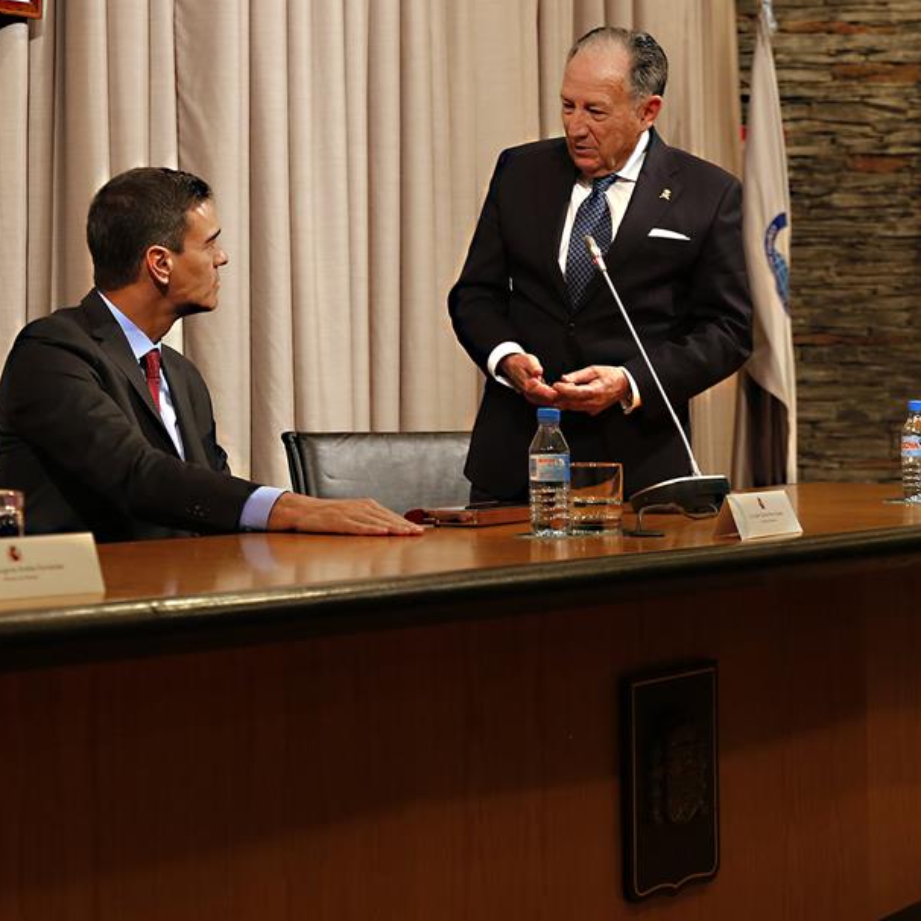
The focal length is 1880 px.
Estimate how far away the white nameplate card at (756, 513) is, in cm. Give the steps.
Edges: (719, 524), (798, 516)
Physical size ≈ 9.7 cm
Size in the image = √((798 - 719)² + (524 - 516)²) = 79 px
Depth = focal length × physical size / size in the image = 1880 × 9.7 / 79 = 230.8 cm
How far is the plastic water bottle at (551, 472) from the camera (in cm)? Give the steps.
Edges: (549, 407), (549, 538)
Physical size ≈ 16.5 cm
Size in the image = 538 - 407 = 131 px
Depth = focal length × physical size / size in the image = 1880 × 16.5 / 131 = 236.8 cm
